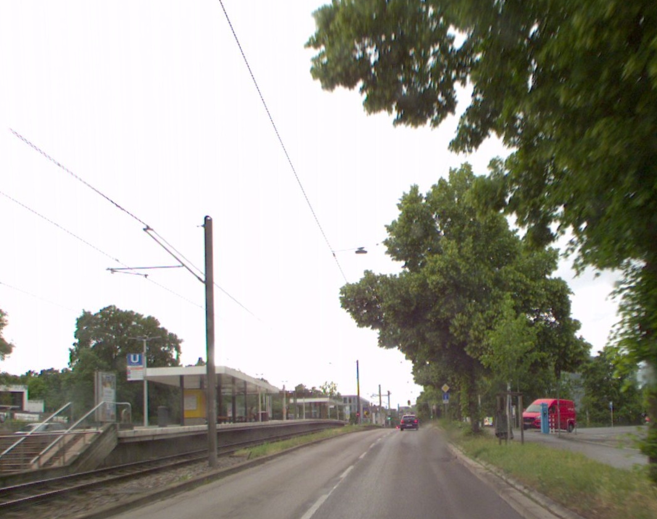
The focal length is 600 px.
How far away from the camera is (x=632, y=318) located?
24.8ft

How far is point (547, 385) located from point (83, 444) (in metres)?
69.1

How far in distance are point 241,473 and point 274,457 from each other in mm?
5203

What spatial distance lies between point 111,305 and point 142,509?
7341 cm

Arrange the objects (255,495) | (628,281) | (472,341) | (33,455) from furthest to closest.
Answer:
(472,341)
(33,455)
(255,495)
(628,281)

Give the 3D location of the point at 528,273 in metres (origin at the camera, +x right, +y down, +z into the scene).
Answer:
(9.22, 0.58, 27.29)

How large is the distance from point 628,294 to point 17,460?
54.5 ft

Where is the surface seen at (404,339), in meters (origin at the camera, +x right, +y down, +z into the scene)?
(4.17, 4.22, 32.22)

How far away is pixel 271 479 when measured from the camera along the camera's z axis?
13461mm

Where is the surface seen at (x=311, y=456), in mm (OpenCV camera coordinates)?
(-628, 6823, 20528)

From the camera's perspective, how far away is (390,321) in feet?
90.5

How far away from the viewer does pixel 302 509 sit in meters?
9.03

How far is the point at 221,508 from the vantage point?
31.5 ft

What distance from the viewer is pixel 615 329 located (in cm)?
790

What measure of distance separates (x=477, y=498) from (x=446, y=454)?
1077 centimetres

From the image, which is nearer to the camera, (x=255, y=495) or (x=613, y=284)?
(x=613, y=284)

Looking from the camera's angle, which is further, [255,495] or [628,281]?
[255,495]

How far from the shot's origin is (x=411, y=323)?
2850cm

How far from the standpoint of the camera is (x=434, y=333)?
1066 inches

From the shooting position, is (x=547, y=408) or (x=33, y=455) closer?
(x=33, y=455)

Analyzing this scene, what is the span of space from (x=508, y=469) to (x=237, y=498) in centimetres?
563

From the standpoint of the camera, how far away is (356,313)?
94.4 ft

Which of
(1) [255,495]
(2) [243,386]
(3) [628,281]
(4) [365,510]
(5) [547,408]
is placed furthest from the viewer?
(2) [243,386]
